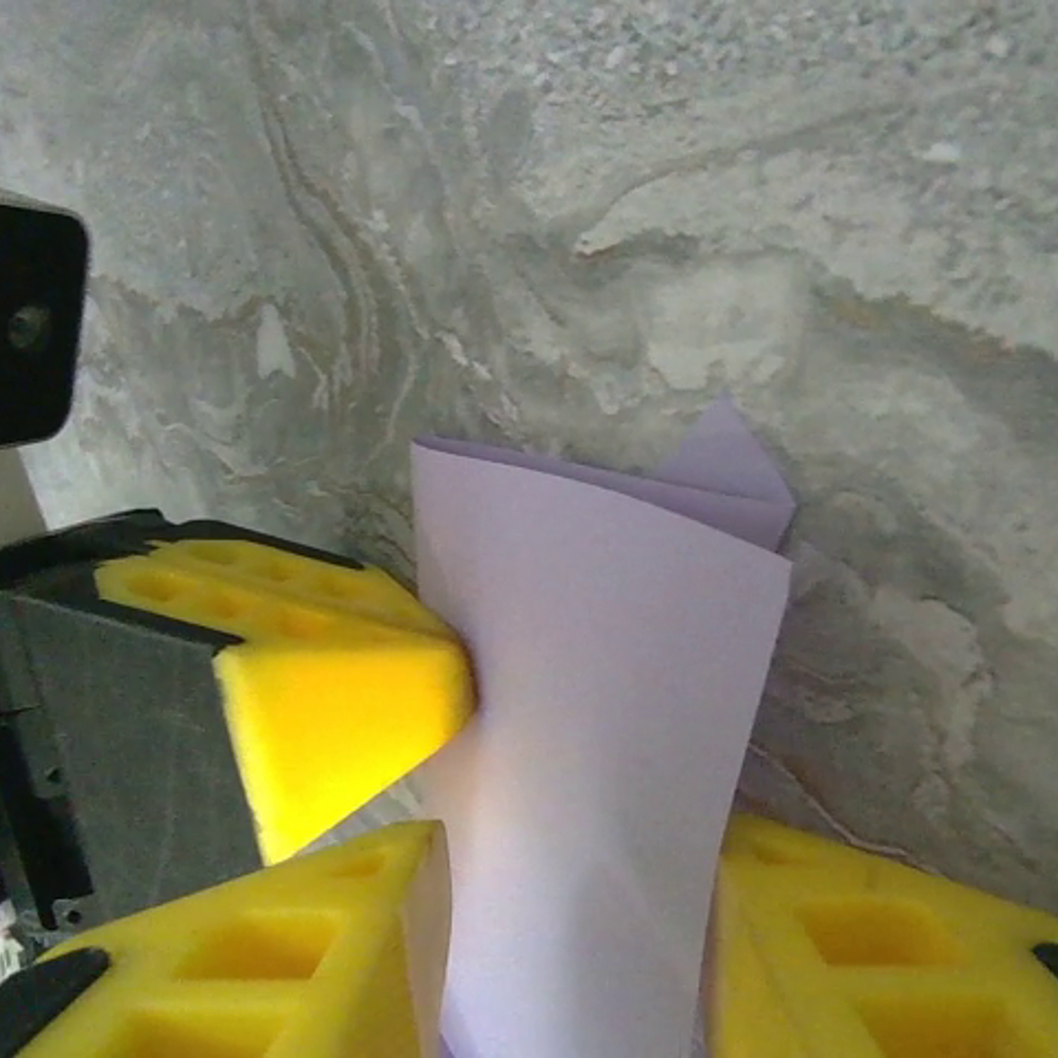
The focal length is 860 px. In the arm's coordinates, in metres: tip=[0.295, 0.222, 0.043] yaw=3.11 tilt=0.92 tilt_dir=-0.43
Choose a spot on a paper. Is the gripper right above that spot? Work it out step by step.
Paper: pixel (618, 618)
Spot straight below the gripper: (704, 798)
Gap right in the picture ≈ -0.016 m
Gap up in the picture ≈ 0.021 m
Picture right, in the arm's axes = (cos(yaw), sin(yaw)) = (cos(3.11), sin(3.11)) = (-1.000, 0.032)
Picture up, in the arm's axes = (-sin(yaw), cos(yaw)) = (-0.032, -1.000)
Move = gap right × picture right + gap up × picture up = -0.016 × (-1.000, 0.032) + 0.021 × (-0.032, -1.000) = (0.015, -0.022) m
Target = tip + move = (0.295, 0.222) + (0.015, -0.022) = (0.310, 0.200) m
Distance to move = √(0.015² + (-0.022)²) = 0.027 m
Lined up (within 0.02 m)? 0.027 ≥ 0.02, so no
